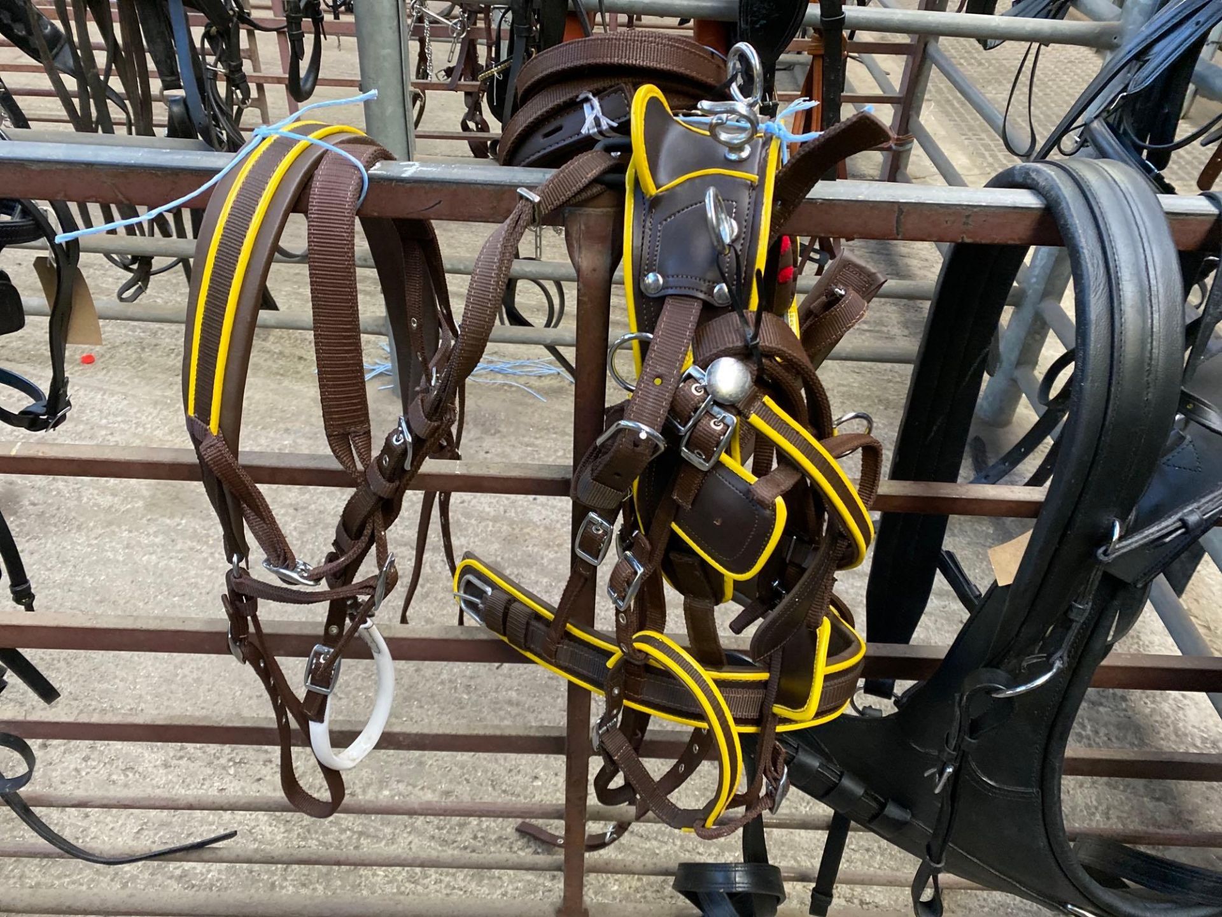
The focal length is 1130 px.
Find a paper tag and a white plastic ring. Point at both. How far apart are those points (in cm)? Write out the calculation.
Paper tag: at (79, 304), depth ≈ 122.6 cm
White plastic ring: at (374, 718), depth ≈ 116.5 cm
Gap across the image ≈ 55.0 cm
Depth gap = 122.6 − 116.5 = 6.1 cm
Distance = √(gap across the image² + depth gap²) = √(55.0² + 6.1²) = 55.3 cm
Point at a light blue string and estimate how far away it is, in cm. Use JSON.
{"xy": [236, 160], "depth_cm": 99.4}
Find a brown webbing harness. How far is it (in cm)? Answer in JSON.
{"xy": [699, 442], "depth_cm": 96.5}
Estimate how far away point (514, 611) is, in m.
1.177
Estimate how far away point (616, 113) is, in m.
1.046
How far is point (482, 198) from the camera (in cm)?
101.7
